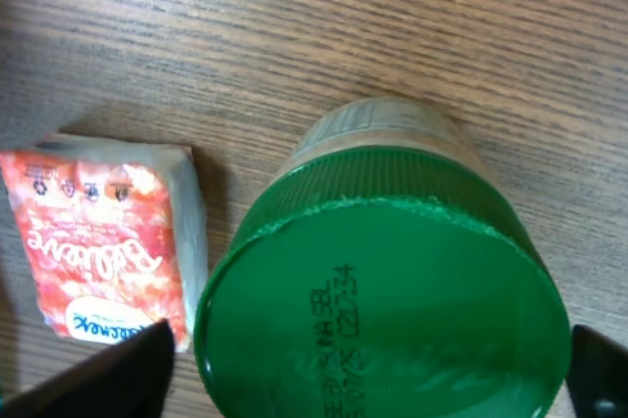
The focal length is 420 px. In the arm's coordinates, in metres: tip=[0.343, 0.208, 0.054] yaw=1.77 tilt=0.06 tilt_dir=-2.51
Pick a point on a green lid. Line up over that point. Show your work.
Green lid: pixel (382, 319)
Spot straight below the gripper: (367, 345)
Gap right in the image ≈ 0.003 m
Gap up in the image ≈ 0.022 m
Image right, in the arm's axes = (cos(yaw), sin(yaw)) = (cos(1.77), sin(1.77)) = (-0.198, 0.980)
Image up, in the arm's axes = (-sin(yaw), cos(yaw)) = (-0.980, -0.198)
Move = gap right · image right + gap up · image up = 0.003 · (-0.198, 0.980) + 0.022 · (-0.980, -0.198) = (-0.022, -0.001) m
Goal = tip + move = (0.343, 0.208) + (-0.022, -0.001) = (0.321, 0.207) m
Distance to move = √((-0.022)² + (-0.001)²) = 0.022 m
Lined up already (within 0.02 m)? 0.022 ≥ 0.02, so no
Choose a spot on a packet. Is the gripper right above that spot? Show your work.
Packet: pixel (106, 194)
Spot straight below the gripper: (367, 345)
Gap right in the image ≈ -0.081 m
Gap up in the image ≈ 0.020 m
Image right, in the arm's axes = (cos(yaw), sin(yaw)) = (cos(1.77), sin(1.77)) = (-0.198, 0.980)
Image up, in the arm's axes = (-sin(yaw), cos(yaw)) = (-0.980, -0.198)
Move = gap right · image right + gap up · image up = -0.081 · (-0.198, 0.980) + 0.020 · (-0.980, -0.198) = (-0.004, -0.083) m
Goal = tip + move = (0.343, 0.208) + (-0.004, -0.083) = (0.339, 0.125) m
Distance to move = √((-0.004)² + (-0.083)²) = 0.083 m
Lined up (within 0.02 m)? 0.083 ≥ 0.02, so no
